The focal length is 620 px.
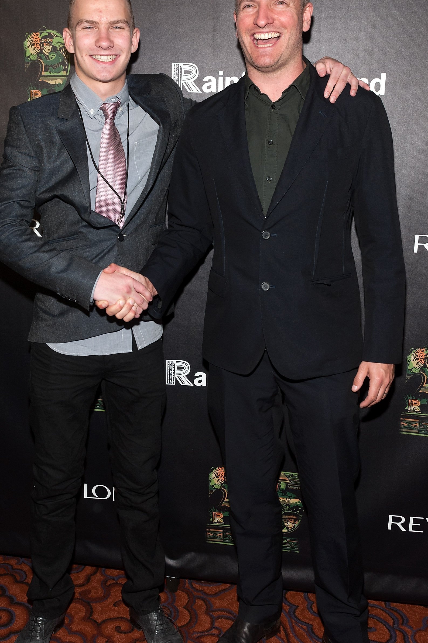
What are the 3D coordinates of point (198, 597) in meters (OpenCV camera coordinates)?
(-0.06, 1.13, 2.51)

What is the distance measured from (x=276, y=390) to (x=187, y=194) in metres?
0.72

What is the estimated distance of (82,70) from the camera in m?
1.92

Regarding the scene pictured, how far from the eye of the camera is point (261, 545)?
2.14m

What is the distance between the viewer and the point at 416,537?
8.27ft

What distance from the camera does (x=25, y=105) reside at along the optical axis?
191cm

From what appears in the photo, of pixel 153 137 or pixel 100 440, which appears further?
pixel 100 440

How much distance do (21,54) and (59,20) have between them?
0.62 feet

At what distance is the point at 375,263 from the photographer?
1.90 m

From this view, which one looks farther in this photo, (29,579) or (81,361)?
(29,579)

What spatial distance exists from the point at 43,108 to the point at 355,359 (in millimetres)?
1251

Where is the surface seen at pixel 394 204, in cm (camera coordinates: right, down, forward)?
(54, -35, 188)

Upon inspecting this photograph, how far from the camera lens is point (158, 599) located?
226cm

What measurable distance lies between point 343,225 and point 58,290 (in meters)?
0.90

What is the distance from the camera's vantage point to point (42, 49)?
2.32 meters

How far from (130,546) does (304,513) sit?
78cm

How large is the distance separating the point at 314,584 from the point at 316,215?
5.06 feet

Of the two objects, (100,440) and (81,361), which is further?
(100,440)

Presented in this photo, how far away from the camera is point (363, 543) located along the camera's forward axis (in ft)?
8.35

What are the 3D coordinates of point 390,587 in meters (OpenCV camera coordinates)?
(0.72, 1.09, 2.54)

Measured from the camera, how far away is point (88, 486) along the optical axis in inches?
104
